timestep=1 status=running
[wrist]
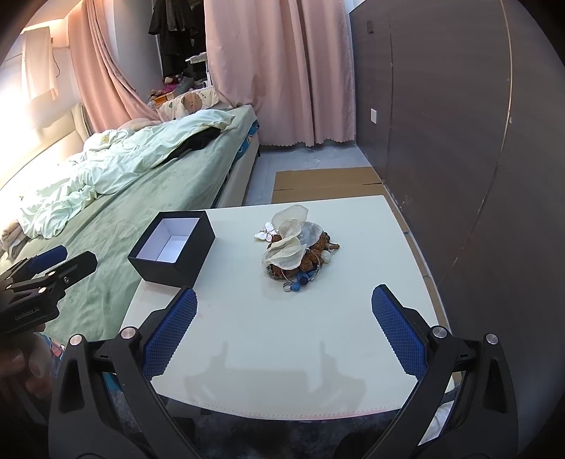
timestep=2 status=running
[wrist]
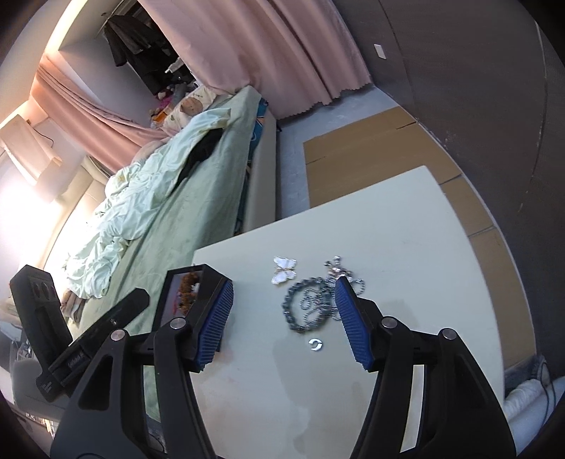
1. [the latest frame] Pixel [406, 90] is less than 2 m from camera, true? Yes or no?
Yes
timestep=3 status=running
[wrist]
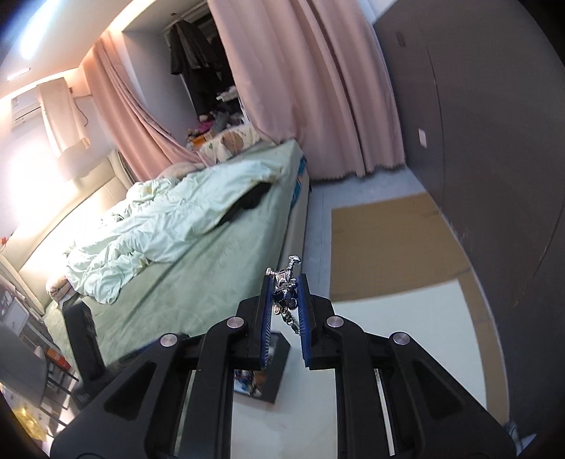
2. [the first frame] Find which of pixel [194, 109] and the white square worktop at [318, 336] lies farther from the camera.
Pixel [194, 109]
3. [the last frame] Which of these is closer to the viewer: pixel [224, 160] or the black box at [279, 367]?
The black box at [279, 367]
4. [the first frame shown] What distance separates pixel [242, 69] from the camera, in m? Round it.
1.3 m
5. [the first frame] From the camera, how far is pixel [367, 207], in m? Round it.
0.4 m
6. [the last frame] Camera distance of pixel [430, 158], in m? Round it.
1.0 m
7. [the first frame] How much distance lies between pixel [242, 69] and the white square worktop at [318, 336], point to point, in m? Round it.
1.7 m
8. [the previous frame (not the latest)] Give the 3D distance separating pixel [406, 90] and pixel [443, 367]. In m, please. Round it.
1.2 m
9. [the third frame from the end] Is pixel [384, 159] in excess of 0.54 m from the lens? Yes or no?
Yes
